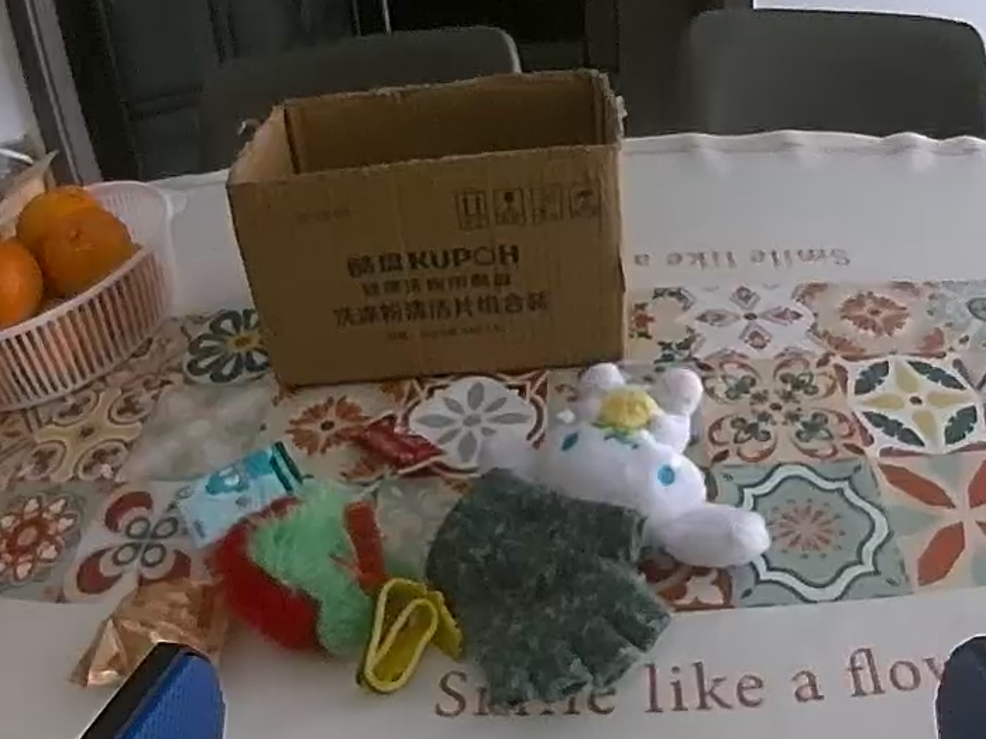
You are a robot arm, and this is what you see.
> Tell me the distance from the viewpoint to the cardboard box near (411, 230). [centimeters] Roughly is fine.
Its depth is about 49 cm.
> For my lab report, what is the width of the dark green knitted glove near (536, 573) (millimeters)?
It's about 93 mm across.
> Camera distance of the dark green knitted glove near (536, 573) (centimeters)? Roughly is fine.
Close to 38 cm.
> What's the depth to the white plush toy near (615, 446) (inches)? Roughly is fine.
It's 16 in away.
